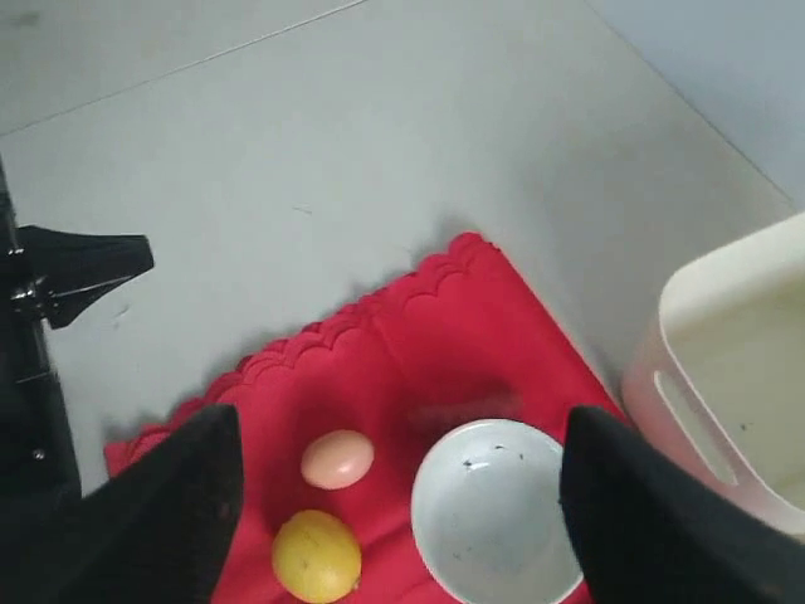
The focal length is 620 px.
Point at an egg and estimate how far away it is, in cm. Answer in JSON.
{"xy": [337, 459], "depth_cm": 47.4}
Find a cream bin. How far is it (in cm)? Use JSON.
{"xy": [742, 365], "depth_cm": 53.5}
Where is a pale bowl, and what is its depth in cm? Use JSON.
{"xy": [493, 510], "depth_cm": 48.0}
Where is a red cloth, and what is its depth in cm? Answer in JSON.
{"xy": [415, 327], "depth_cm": 56.0}
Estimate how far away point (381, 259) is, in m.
0.603
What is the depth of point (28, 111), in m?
0.717
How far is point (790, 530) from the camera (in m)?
0.369
